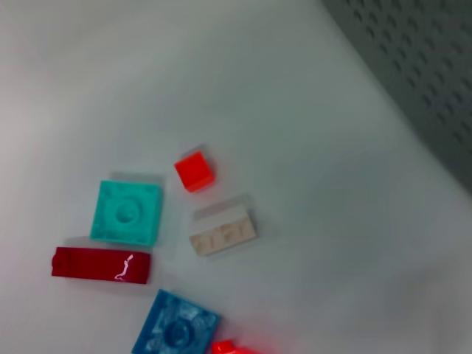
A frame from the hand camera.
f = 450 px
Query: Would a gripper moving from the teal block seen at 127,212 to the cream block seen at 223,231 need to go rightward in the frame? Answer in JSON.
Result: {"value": "yes"}
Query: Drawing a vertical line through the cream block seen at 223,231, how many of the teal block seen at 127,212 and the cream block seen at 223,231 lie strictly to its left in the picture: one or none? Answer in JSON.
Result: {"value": "one"}
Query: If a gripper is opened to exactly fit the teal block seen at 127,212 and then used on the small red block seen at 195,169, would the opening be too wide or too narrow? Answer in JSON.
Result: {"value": "too wide"}
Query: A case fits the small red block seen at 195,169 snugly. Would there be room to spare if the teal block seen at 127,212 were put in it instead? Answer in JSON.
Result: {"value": "no"}
